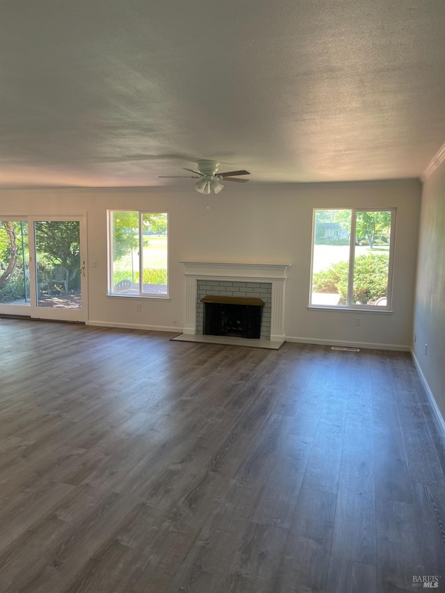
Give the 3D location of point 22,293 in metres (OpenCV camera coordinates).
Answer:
(-3.87, -0.07, 8.04)

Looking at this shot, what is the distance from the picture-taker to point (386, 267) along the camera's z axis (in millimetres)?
6121

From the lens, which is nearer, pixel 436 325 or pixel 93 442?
pixel 93 442

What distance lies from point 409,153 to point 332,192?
6.97ft

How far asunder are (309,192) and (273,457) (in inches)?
174

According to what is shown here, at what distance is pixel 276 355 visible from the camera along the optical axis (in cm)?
574

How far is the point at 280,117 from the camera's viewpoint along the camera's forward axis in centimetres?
300

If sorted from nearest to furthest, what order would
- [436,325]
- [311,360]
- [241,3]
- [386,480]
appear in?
1. [241,3]
2. [386,480]
3. [436,325]
4. [311,360]

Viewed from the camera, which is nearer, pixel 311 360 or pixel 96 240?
pixel 311 360

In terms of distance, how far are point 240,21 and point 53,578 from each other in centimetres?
252

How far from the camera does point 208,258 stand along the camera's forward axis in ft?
22.5

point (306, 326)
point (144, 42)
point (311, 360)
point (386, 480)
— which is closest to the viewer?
point (144, 42)

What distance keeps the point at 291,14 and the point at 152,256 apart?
581cm

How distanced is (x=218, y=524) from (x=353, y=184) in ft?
17.0

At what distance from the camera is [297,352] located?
595cm

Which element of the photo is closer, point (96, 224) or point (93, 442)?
point (93, 442)

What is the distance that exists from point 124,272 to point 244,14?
20.0 feet

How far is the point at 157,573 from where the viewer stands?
73.1 inches

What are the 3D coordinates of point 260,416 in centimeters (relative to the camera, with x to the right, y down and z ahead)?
(33, 105, 364)

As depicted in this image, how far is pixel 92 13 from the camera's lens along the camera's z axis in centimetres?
168

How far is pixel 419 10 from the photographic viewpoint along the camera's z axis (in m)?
1.62

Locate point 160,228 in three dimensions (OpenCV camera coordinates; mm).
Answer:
(-1071, -1173, 7148)

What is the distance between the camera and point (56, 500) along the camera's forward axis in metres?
2.38
